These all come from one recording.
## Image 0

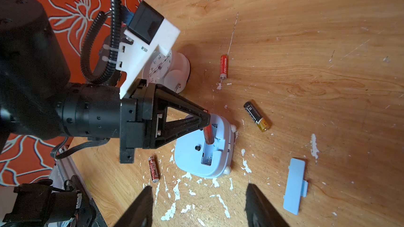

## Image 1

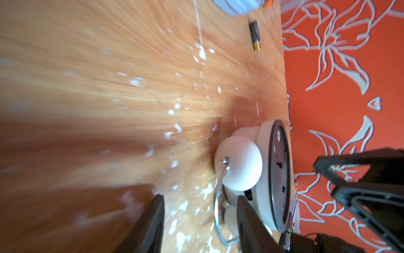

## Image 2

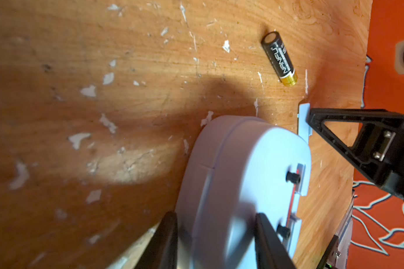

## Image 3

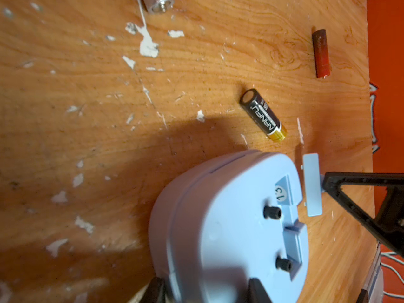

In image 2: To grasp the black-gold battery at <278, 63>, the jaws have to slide right.
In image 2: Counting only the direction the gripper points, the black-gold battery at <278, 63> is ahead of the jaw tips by 4 in.
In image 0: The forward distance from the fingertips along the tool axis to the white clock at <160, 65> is 12 in.
